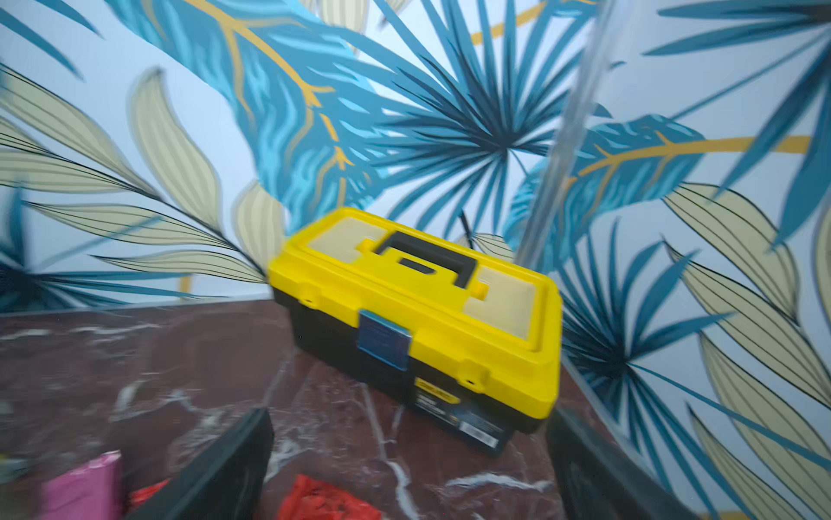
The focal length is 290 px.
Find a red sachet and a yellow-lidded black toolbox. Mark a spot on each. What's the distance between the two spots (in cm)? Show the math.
Red sachet: at (323, 500), depth ≈ 30.0 cm
Yellow-lidded black toolbox: at (418, 316), depth ≈ 30.6 cm
Difference across the image ≈ 20.1 cm
Depth difference = 30.6 - 30.0 = 0.6 cm
Distance = sqrt(difference across the image^2 + depth difference^2) = sqrt(20.1^2 + 0.6^2) = 20.1 cm
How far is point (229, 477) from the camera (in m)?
0.075
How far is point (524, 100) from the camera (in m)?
0.504
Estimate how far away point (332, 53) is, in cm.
41.0
